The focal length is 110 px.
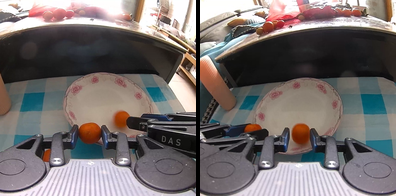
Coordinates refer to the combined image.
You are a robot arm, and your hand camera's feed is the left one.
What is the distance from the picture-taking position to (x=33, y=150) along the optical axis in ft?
0.219

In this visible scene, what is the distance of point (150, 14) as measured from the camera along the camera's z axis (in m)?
1.485

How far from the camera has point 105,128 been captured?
0.133 m

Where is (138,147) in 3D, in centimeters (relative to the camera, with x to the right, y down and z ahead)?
(3.5, 4.1, 8.4)

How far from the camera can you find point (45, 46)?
217 mm

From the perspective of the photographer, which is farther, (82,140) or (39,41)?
(39,41)

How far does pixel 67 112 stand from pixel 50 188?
0.157 m

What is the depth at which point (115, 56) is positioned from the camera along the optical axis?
0.938 feet

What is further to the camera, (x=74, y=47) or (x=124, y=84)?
(x=124, y=84)

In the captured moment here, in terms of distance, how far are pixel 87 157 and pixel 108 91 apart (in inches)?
6.19

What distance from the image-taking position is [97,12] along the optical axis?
13.67 inches

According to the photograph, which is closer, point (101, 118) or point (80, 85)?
point (101, 118)

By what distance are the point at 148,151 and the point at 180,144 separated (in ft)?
0.106

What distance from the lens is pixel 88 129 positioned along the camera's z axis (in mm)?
133

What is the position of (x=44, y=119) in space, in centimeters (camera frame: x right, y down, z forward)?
(-10.7, 4.3, 20.6)

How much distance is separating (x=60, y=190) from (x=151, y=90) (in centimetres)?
33.4

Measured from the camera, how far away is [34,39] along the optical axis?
0.193 metres

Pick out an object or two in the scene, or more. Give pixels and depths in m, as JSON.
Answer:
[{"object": "flowered plate", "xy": [106, 96], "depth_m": 0.261}, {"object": "dark table", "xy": [75, 49], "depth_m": 0.246}, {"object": "checked cloth", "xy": [30, 102], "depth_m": 0.226}, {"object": "mandarin", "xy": [90, 132], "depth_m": 0.132}]
